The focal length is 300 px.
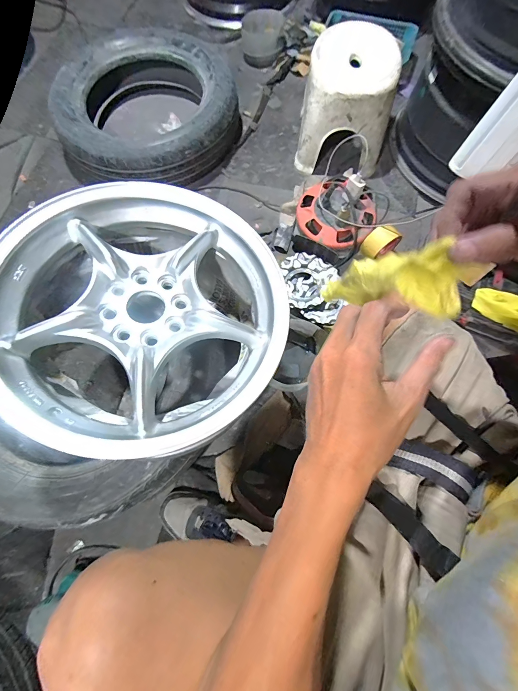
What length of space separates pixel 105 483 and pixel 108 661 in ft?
1.167

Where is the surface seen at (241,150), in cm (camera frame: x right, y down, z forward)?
(-5.5, -60.4, 94.2)

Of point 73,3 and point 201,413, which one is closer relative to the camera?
point 201,413

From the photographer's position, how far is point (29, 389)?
0.374 meters

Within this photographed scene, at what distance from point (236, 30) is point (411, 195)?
2.700 feet

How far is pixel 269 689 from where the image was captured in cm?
17.4

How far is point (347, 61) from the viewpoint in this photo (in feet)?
2.452

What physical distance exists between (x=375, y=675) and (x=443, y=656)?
0.294 ft

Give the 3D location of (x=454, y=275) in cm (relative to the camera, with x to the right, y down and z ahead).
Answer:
(14.7, -5.2, 22.9)

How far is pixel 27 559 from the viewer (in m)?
0.615

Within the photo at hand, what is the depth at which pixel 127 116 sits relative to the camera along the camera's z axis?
937mm

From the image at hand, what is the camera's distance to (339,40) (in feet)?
2.427

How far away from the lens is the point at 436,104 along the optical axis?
0.739m

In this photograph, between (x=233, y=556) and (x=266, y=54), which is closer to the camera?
(x=233, y=556)

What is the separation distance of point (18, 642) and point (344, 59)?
1.418 m

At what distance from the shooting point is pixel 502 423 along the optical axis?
1.291 feet

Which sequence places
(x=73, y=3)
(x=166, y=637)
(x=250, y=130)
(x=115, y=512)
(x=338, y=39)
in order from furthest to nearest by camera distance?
(x=73, y=3) > (x=250, y=130) > (x=338, y=39) > (x=115, y=512) > (x=166, y=637)

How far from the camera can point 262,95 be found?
987 mm

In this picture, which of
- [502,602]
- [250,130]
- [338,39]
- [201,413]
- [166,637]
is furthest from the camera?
[250,130]

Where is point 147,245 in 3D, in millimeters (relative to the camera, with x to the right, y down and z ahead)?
(-206, -184, 559)

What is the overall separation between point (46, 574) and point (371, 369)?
31.04 inches

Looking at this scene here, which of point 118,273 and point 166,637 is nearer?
point 166,637

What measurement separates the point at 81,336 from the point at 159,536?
48.3 cm
